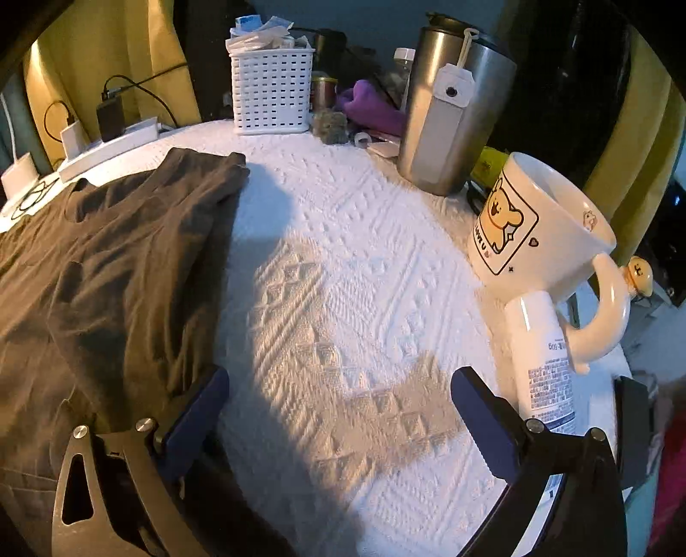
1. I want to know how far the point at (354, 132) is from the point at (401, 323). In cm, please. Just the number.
24.4
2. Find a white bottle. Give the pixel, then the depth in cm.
(544, 363), 10.1 cm
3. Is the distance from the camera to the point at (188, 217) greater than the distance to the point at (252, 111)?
No.
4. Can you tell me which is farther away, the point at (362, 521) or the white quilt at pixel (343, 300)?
white quilt at pixel (343, 300)
